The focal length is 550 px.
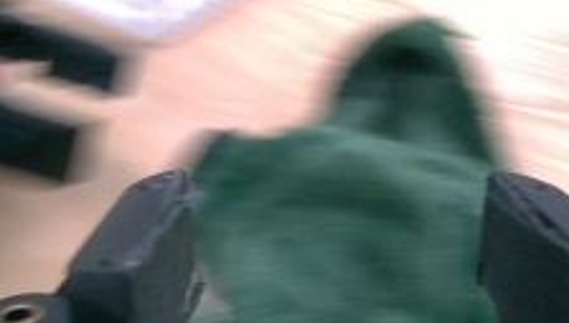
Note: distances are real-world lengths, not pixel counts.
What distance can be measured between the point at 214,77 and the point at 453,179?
16.6 centimetres

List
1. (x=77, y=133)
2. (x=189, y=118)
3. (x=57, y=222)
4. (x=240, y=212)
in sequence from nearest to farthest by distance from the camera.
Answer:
(x=77, y=133) < (x=240, y=212) < (x=57, y=222) < (x=189, y=118)

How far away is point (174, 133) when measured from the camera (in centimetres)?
30.0

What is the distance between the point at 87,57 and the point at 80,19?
178 mm

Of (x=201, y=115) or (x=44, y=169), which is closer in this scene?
(x=44, y=169)

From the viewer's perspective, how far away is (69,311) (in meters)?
0.06

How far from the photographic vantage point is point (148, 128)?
1.005ft

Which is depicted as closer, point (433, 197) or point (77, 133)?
point (77, 133)

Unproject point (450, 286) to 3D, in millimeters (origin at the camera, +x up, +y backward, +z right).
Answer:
(-43, -190, 58)

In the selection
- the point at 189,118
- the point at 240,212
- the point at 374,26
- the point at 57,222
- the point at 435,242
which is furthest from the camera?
the point at 374,26

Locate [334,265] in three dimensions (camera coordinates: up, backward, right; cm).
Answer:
(-3.9, -20.4, 1.8)

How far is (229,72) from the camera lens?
0.33 m

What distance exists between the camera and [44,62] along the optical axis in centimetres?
23.6

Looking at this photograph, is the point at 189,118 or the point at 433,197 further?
the point at 189,118

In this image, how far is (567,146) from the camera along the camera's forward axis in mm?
255

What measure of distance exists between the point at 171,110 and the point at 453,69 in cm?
15.5

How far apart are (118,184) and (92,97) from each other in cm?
8.1

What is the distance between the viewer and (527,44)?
12.38 inches

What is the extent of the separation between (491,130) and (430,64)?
4.1 centimetres

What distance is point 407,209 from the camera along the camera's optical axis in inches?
8.15

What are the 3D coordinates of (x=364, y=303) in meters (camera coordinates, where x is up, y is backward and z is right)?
(-0.050, -0.192, 0.028)

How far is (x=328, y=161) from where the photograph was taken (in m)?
0.22

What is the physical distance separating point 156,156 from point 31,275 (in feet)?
0.28
